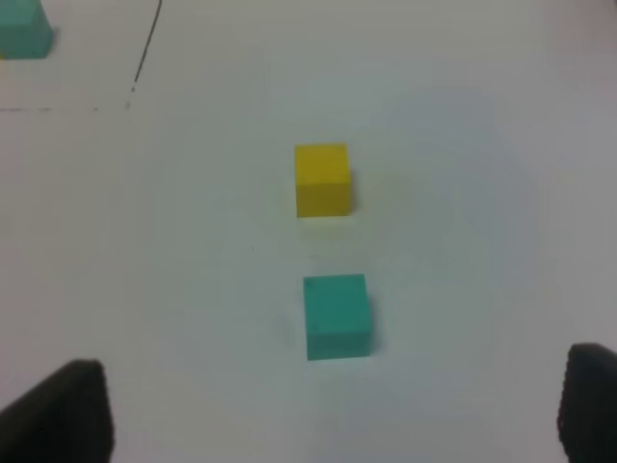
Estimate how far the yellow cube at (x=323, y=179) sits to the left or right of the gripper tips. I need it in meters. 0.016 meters right
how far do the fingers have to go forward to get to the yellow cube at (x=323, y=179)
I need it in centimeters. Approx. 29.7 centimeters
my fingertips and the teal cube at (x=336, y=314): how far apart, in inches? Approx. 9.1 inches
